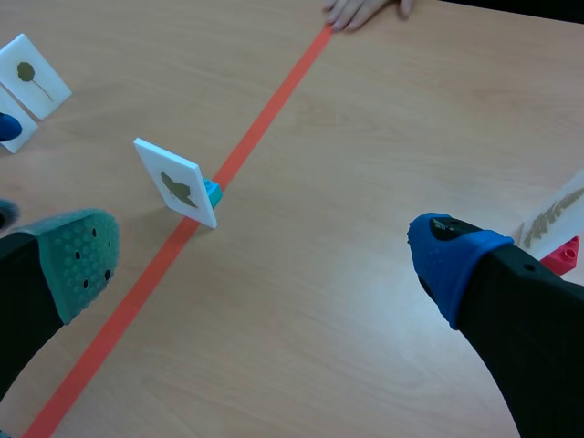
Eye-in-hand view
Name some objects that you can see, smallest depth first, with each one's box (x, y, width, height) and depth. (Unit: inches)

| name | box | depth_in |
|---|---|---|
| red tape strip | [23, 27, 308, 411] | 10.9 |
| red toy block | [541, 236, 38, 40] | 11.7 |
| teal toy block | [203, 178, 19, 30] | 14.3 |

